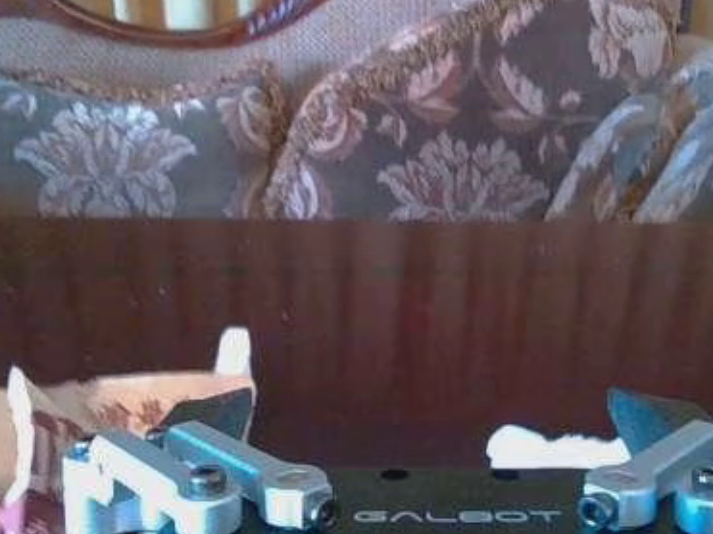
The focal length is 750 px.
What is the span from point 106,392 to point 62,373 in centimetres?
8.0

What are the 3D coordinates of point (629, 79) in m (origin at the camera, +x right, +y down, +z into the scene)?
(0.486, -0.334, 1.299)

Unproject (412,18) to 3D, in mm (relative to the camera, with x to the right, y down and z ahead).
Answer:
(112, -497, 1472)

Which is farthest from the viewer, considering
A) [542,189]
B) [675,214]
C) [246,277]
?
[542,189]

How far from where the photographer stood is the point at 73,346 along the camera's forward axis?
364 millimetres

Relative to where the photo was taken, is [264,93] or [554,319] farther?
[264,93]

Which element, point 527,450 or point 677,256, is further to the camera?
point 677,256

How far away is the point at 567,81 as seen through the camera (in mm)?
1311

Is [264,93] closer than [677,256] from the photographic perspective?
No

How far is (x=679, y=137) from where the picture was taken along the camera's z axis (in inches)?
40.85

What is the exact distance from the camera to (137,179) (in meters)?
1.397

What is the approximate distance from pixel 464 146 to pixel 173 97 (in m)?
0.558

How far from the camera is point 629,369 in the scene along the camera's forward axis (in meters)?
0.345

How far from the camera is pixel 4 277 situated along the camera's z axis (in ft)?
1.384

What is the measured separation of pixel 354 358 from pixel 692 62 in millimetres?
1257

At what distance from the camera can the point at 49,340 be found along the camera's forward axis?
1.206ft

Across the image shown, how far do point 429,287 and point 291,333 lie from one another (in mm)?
84

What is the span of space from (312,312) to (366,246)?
7.9 centimetres

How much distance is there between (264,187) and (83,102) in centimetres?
36.8

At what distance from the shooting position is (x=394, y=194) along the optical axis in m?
1.356

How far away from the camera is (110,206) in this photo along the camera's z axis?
1.377 metres

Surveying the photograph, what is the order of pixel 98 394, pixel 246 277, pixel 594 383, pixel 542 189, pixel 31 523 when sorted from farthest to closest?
pixel 542 189 → pixel 246 277 → pixel 594 383 → pixel 98 394 → pixel 31 523

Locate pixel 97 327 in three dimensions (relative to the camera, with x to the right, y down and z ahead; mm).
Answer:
(-127, 29, 378)
